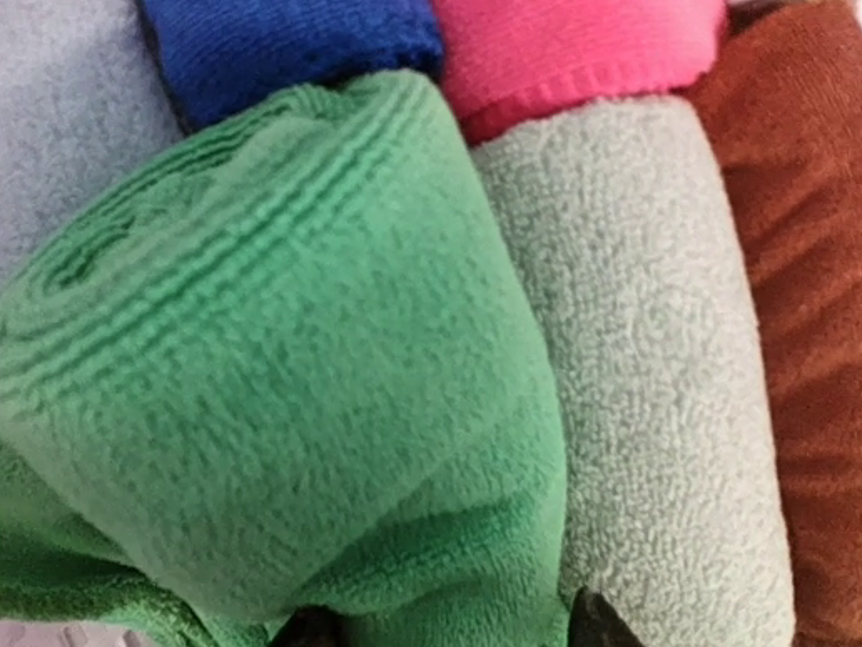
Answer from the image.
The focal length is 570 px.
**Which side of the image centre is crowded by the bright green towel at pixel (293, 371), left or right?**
left

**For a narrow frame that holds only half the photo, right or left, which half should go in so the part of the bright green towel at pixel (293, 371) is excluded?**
right

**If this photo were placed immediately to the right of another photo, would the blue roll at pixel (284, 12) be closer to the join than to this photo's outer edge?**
yes

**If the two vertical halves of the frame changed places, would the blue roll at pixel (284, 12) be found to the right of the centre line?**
yes

